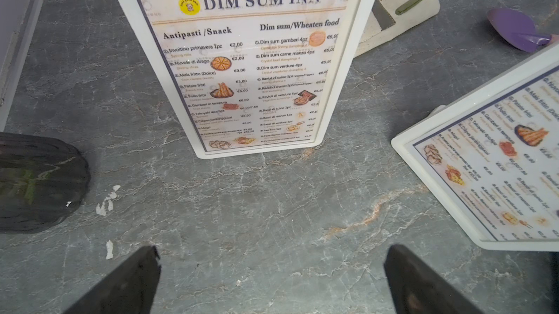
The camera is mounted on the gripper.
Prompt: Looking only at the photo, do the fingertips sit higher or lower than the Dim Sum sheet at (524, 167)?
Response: Lower.

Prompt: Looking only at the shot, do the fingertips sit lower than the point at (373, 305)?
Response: No.

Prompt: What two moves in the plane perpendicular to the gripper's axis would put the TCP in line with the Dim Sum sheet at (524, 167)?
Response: Right 257 millimeters / down 52 millimeters.

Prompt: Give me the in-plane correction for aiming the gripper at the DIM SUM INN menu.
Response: Left 10 millimeters / up 35 millimeters.

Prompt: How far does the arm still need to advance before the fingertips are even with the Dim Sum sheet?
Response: 130 millimeters.

